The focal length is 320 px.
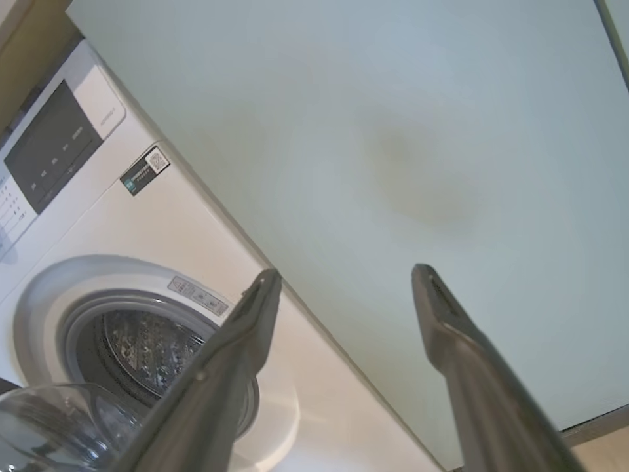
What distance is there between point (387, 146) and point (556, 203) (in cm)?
19.4

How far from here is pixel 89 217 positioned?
0.40 meters

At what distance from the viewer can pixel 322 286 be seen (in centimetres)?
38.3

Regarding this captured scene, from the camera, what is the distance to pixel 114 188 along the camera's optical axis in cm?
37.8

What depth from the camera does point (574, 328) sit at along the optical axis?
0.36 metres

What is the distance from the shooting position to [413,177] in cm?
32.2

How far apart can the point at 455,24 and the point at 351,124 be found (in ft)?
0.42

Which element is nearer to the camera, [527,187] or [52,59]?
[527,187]

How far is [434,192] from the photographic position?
32.4 cm

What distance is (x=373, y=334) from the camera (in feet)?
1.31

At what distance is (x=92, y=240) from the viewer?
1.344 ft

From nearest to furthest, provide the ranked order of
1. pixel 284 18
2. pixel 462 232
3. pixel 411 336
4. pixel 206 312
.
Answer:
pixel 284 18, pixel 462 232, pixel 411 336, pixel 206 312

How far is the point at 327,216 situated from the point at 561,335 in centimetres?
33.5

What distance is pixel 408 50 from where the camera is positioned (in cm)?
28.1

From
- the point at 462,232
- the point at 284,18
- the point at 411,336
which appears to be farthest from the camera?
the point at 411,336

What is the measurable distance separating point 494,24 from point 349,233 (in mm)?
242

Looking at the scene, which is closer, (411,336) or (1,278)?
(411,336)

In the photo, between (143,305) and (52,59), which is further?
(143,305)

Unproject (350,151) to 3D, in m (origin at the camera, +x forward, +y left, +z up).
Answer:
(0.321, -0.036, 0.086)

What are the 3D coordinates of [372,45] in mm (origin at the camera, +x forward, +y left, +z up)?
(283, -53, 174)

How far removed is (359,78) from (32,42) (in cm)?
33.4

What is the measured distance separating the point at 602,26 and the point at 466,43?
0.13 m

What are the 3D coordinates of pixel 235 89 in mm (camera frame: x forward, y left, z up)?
(314, 77, 142)
